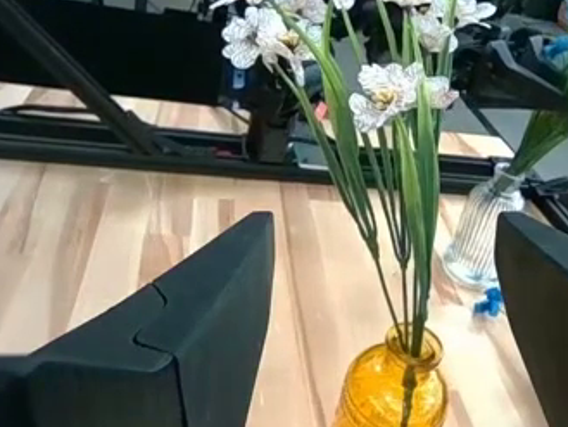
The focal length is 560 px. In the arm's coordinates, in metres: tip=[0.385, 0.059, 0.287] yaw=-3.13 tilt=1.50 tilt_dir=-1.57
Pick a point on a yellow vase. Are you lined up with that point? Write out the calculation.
Yellow vase: pixel (392, 407)
Where the gripper would land if lowered vertically: below the picture
Gap right in the picture: about 0.054 m
Gap up in the picture: about 0.135 m
Picture right, in the arm's axes = (cos(yaw), sin(yaw)) = (cos(-3.13), sin(-3.13)) = (-1.000, -0.012)
Picture up, in the arm's axes = (-sin(yaw), cos(yaw)) = (0.012, -1.000)
Move = gap right * picture right + gap up * picture up = 0.054 * (-1.000, -0.012) + 0.135 * (0.012, -1.000) = (-0.052, -0.136) m
New position = tip + move = (0.385, 0.059) + (-0.052, -0.136) = (0.333, -0.077) m
Distance to move = sqrt((-0.052)^2 + (-0.136)^2) = 0.146 m
Lined up (within 0.02 m)? 0.146 >= 0.02, so no
